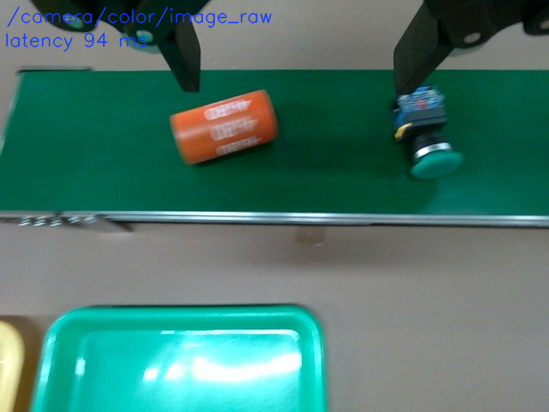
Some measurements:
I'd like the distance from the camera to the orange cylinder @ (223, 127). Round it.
28 cm
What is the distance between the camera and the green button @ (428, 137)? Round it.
29 cm
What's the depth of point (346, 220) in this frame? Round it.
29 cm
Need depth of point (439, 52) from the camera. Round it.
12 cm
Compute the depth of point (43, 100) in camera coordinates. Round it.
33 cm
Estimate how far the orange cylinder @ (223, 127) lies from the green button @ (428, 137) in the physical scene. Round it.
18 cm
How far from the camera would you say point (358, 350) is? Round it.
31 cm
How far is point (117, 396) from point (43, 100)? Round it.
29 cm
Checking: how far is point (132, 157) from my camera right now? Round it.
30 cm
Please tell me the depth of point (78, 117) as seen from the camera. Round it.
32 cm
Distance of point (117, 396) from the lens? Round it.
30 cm
